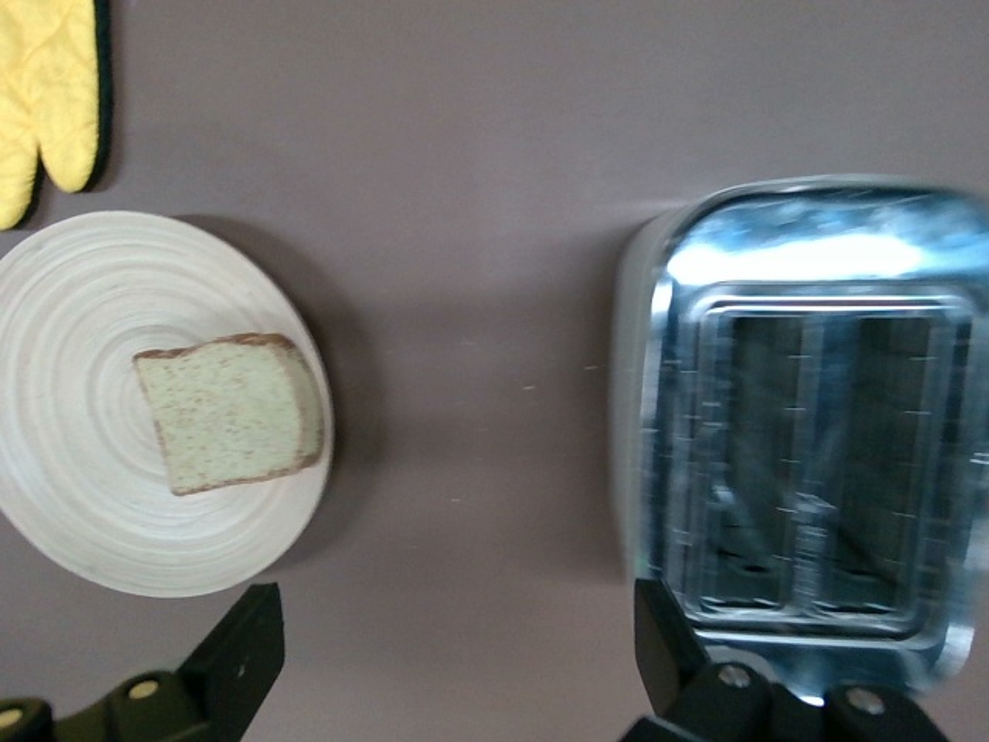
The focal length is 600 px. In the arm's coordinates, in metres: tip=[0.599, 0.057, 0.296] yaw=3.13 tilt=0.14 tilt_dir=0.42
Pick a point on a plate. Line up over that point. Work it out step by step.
Plate: pixel (104, 286)
Going straight down, the gripper lands at: (530, 382)
Gap right in the image ~ -0.326 m
Gap up in the image ~ 0.078 m
Image right, in the arm's axes = (cos(yaw), sin(yaw)) = (cos(3.13), sin(3.13)) = (-1.000, 0.012)
Image up, in the arm's axes = (-sin(yaw), cos(yaw)) = (-0.012, -1.000)
Move = gap right * image right + gap up * image up = -0.326 * (-1.000, 0.012) + 0.078 * (-0.012, -1.000) = (0.325, -0.082) m
Goal = tip + move = (0.599, 0.057) + (0.325, -0.082) = (0.924, -0.025) m
Length of the move = sqrt(0.325**2 + (-0.082)**2) = 0.335 m
Lined up already (within 0.02 m)? 0.335 >= 0.02, so no
